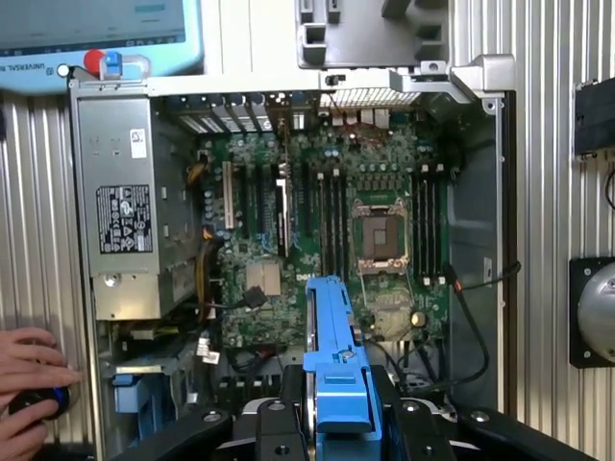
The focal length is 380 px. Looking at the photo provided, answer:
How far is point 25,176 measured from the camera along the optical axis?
0.522 meters

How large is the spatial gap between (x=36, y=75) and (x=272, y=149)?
1.023 feet

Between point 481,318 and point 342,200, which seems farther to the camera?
point 342,200

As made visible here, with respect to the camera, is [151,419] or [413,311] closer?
[151,419]

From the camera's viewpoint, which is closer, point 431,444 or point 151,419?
point 431,444

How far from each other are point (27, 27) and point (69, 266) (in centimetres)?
31.3

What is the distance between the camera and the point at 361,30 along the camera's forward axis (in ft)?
1.656

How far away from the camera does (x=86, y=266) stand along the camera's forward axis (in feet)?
1.160

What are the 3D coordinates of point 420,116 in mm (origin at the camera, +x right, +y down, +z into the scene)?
(143, -150, 476)

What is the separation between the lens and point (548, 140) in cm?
52.3

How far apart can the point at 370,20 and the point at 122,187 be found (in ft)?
1.268

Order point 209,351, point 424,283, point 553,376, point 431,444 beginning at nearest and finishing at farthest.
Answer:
point 431,444
point 209,351
point 424,283
point 553,376

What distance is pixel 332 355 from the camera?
128 mm

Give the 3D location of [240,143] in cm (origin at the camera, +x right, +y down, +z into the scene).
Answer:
(-8.7, -12.0, 49.7)

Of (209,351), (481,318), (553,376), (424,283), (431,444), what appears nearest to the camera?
(431,444)

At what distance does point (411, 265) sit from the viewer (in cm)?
50.9

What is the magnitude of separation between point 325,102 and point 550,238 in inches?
14.89

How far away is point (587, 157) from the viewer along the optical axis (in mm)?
520

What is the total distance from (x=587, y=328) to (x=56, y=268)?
752 mm

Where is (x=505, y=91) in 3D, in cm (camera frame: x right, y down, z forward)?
(18.6, -13.4, 34.9)

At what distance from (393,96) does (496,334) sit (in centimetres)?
26.0

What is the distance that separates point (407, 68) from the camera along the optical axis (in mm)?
514

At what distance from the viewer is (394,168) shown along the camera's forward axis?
496 millimetres
